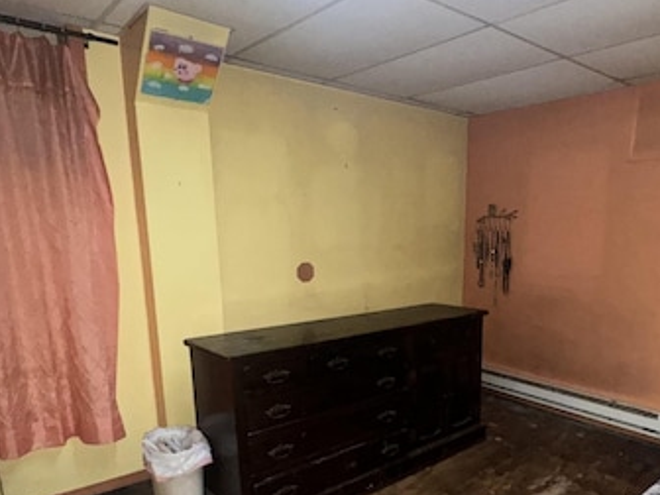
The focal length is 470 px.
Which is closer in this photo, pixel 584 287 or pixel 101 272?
pixel 101 272

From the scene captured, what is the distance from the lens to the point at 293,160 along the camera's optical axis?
3187 millimetres

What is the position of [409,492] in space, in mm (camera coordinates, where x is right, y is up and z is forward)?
(446, -1381, 2430)

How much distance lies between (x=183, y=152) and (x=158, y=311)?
825 millimetres

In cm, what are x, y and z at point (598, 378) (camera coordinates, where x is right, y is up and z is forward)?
(198, -96, 308)

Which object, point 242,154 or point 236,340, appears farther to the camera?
point 242,154

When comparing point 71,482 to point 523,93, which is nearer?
point 71,482

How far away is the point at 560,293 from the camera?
11.1ft

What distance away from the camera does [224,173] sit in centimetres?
295

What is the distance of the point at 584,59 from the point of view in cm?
256

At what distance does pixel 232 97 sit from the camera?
2996 mm

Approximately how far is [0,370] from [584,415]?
345cm

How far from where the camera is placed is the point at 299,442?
7.46 feet

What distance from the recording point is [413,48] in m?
2.57

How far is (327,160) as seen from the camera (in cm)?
332

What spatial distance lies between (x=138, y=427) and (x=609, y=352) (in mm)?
3080

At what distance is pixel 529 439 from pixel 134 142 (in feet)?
9.67

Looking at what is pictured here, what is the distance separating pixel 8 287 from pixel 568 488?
2952mm

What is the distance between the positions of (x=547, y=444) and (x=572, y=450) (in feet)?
0.56

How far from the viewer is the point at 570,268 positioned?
331 centimetres

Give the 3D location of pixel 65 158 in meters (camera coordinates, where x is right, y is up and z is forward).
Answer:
(-1.15, 0.36, 2.51)
